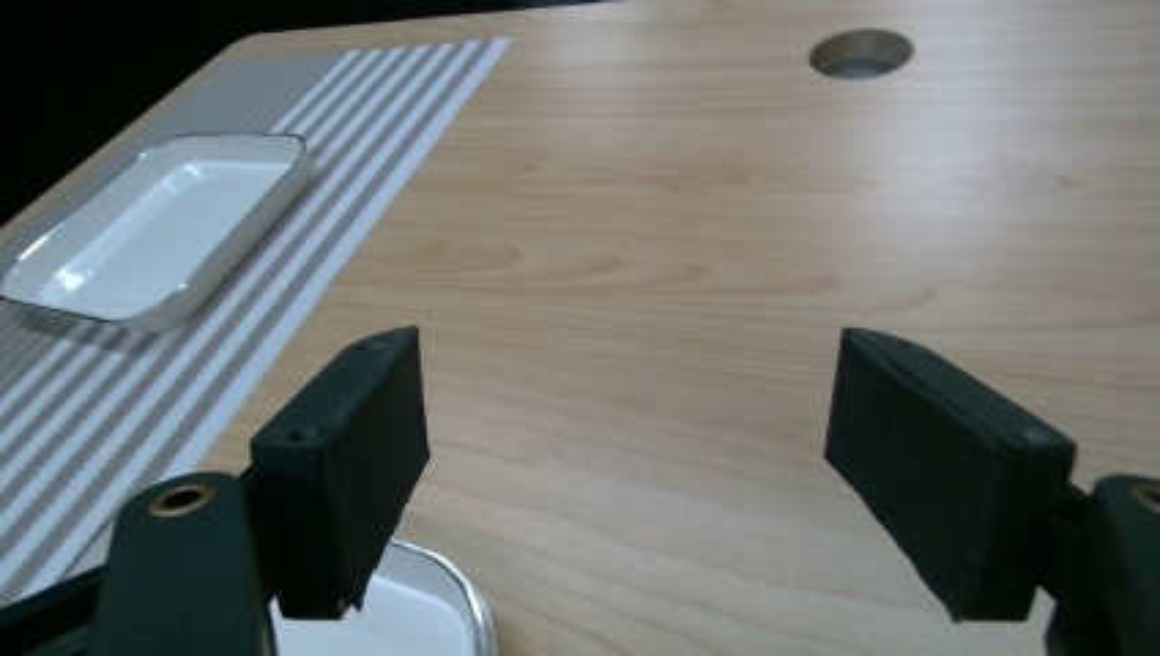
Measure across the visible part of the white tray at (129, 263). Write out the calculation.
Physical size ≈ 16.3 cm
Edge pixels: (69, 312), (291, 134)
Apparent size = √((291 − 69)² + (312 − 134)²) = 285 px
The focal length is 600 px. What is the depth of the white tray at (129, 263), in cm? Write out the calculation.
Depth = focal length × physical size ÷ apparent size = 600 × 16.3 ÷ 285 = 34.3 cm
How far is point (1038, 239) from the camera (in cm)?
21.0
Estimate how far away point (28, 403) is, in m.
0.295
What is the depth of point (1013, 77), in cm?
26.6
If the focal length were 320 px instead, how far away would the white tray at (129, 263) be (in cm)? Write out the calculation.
Depth = focal length × physical size ÷ apparent size = 320 × 16.3 ÷ 285 = 18.3 cm
